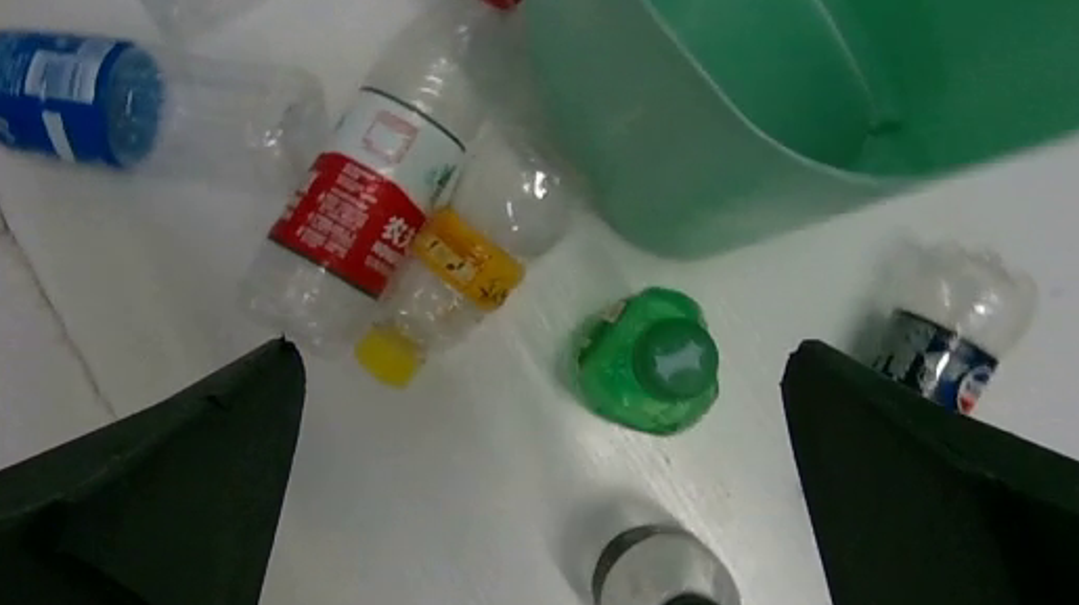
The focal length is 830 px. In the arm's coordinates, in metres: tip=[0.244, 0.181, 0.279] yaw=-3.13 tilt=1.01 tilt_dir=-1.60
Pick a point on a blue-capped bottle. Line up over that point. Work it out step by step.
Blue-capped bottle: pixel (78, 99)
Going straight down, the gripper lands at: (510, 365)
Gap right in the picture ≈ -0.207 m
Gap up in the picture ≈ 0.126 m
Picture right, in the arm's axes = (cos(yaw), sin(yaw)) = (cos(-3.13), sin(-3.13)) = (-1.000, -0.012)
Picture up, in the arm's axes = (-sin(yaw), cos(yaw)) = (0.012, -1.000)
Move = gap right × picture right + gap up × picture up = -0.207 × (-1.000, -0.012) + 0.126 × (0.012, -1.000) = (0.209, -0.124) m
New position = tip + move = (0.244, 0.181) + (0.209, -0.124) = (0.453, 0.057) m
Distance to move = √(0.209² + (-0.124)²) = 0.243 m
Lined up before the move (within 0.02 m)? 0.243 ≥ 0.02, so no
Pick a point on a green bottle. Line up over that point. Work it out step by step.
Green bottle: pixel (642, 356)
Going straight down, the gripper lands at: (510, 365)
Gap right in the picture ≈ 0.044 m
Gap up in the picture ≈ 0.002 m
Picture right, in the arm's axes = (cos(yaw), sin(yaw)) = (cos(-3.13), sin(-3.13)) = (-1.000, -0.012)
Picture up, in the arm's axes = (-sin(yaw), cos(yaw)) = (0.012, -1.000)
Move = gap right × picture right + gap up × picture up = 0.044 × (-1.000, -0.012) + 0.002 × (0.012, -1.000) = (-0.044, -0.003) m
New position = tip + move = (0.244, 0.181) + (-0.044, -0.003) = (0.200, 0.178) m
Distance to move = √((-0.044)² + (-0.003)²) = 0.044 m
Lined up before the move (within 0.02 m)? 0.044 ≥ 0.02, so no
